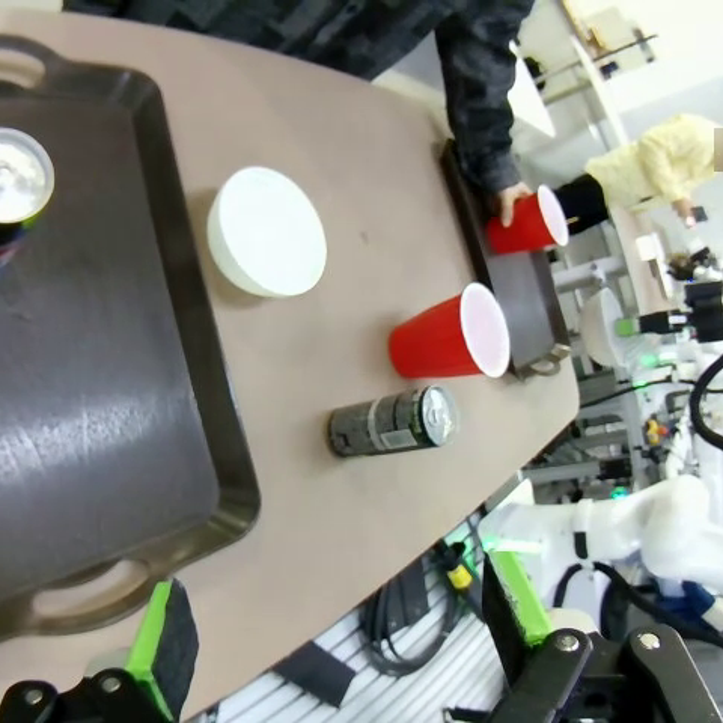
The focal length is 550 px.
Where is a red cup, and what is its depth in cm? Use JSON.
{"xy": [458, 338], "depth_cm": 51.9}
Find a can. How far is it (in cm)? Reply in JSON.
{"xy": [3, 179], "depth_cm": 21.7}
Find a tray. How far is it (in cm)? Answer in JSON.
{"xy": [36, 433], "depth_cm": 31.8}
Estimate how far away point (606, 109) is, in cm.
290.2
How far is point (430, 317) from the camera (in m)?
0.56
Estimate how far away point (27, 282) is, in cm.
32.9
